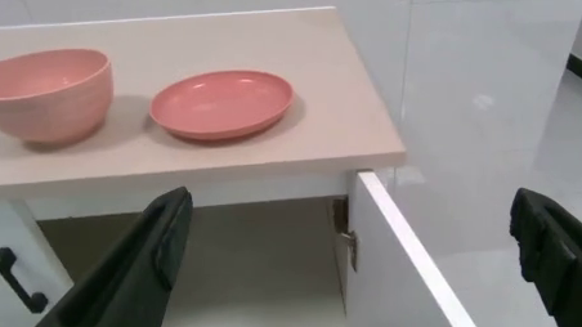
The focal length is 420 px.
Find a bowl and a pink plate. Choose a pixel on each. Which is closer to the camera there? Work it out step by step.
Bowl: pixel (57, 94), depth ≈ 40.9 cm
Pink plate: pixel (219, 106), depth ≈ 52.7 cm
Depths: 40.9 < 52.7
Closer: bowl
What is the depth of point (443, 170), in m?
1.226
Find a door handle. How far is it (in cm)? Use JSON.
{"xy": [5, 258], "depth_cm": 47.3}
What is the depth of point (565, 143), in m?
1.702
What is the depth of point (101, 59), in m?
0.487
